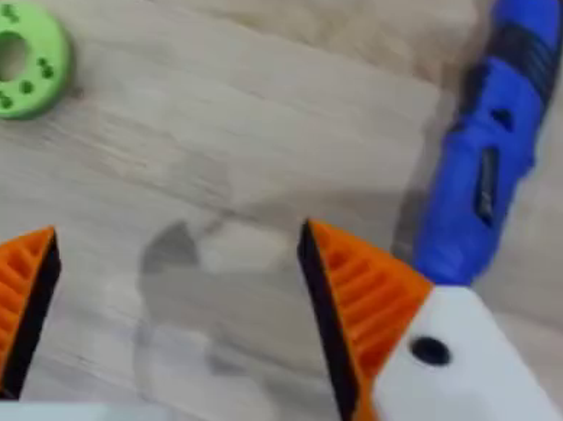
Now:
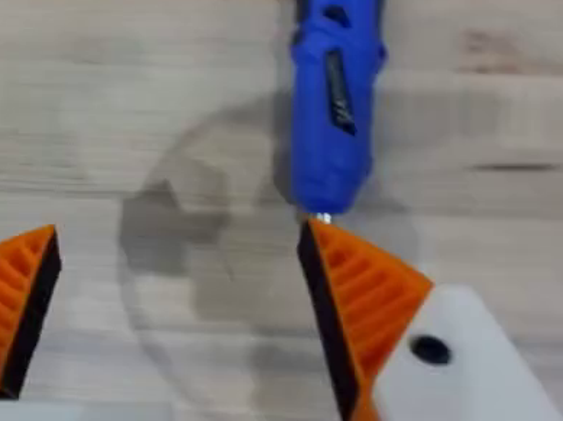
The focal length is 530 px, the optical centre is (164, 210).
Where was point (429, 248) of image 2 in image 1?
[519, 352]
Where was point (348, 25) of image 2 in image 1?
[510, 129]
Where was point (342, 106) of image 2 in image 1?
[486, 198]
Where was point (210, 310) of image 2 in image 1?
[296, 347]
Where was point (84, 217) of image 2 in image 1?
[206, 228]
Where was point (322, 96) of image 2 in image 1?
[469, 184]
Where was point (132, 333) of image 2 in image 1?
[216, 346]
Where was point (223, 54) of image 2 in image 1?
[378, 122]
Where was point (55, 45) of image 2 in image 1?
[229, 71]
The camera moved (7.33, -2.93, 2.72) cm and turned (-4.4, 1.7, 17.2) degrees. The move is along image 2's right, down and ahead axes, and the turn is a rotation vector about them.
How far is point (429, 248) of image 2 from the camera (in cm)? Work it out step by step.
In image 1: (519, 352)
Lens distortion: small
Corrected for the turn = (519, 352) rotated by (4.4, -1.7, -17.2) degrees = (513, 202)
Shift in x = 513 − 429 = 84 px
Pixels from centre = 513 − 164 = 349 px
Depth = (focal length × move right − pixels from centre × move ahead) / shift = (530 × 7.33 − 349 × 2.72) / 84 = (3884.9 − 949.28) / 84 = 2935.62 / 84 = 34.9 cm
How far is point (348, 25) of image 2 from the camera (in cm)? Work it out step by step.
In image 1: (510, 129)
Lens distortion: small
Corrected for the turn = (510, 129) rotated by (4.4, -1.7, -17.2) degrees = (450, -8)
Shift in x = 450 − 348 = 102 px
Pixels from centre = 450 − 164 = 286 px
Depth = (focal length × move right − pixels from centre × move ahead) / shift = (530 × 7.33 − 286 × 2.72) / 102 = (3884.9 − 777.92) / 102 = 3106.98 / 102 = 30.5 cm
